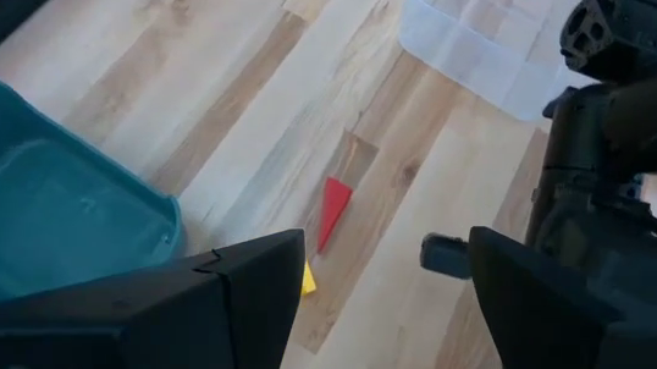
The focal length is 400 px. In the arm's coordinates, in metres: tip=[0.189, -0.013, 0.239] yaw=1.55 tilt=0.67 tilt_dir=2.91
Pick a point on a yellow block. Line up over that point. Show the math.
Yellow block: pixel (312, 288)
Where the gripper would land: (316, 284)
Gap right in the image ≈ -0.005 m
Gap up in the image ≈ -0.005 m
Image right, in the arm's axes = (cos(yaw), sin(yaw)) = (cos(1.55), sin(1.55)) = (0.021, 1.000)
Image up, in the arm's axes = (-sin(yaw), cos(yaw)) = (-1.000, 0.021)
Move = gap right * image right + gap up * image up = -0.005 * (0.021, 1.000) + (-0.005) * (-1.000, 0.021) = (0.005, -0.005) m
New position = tip + move = (0.189, -0.013) + (0.005, -0.005) = (0.194, -0.018) m
Distance to move = sqrt(0.005^2 + (-0.005)^2) = 0.007 m
Lined up already (within 0.02 m)? 0.007 < 0.02, so yes
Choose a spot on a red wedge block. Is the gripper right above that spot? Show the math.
Red wedge block: pixel (338, 192)
Where the gripper would land: (316, 284)
Gap right in the image ≈ 0.018 m
Gap up in the image ≈ 0.081 m
Image right, in the arm's axes = (cos(yaw), sin(yaw)) = (cos(1.55), sin(1.55)) = (0.021, 1.000)
Image up, in the arm's axes = (-sin(yaw), cos(yaw)) = (-1.000, 0.021)
Move = gap right * image right + gap up * image up = 0.018 * (0.021, 1.000) + 0.081 * (-1.000, 0.021) = (-0.081, 0.020) m
New position = tip + move = (0.189, -0.013) + (-0.081, 0.020) = (0.108, 0.007) m
Distance to move = sqrt((-0.081)^2 + 0.020^2) = 0.083 m
Lined up (within 0.02 m)? 0.083 >= 0.02, so no
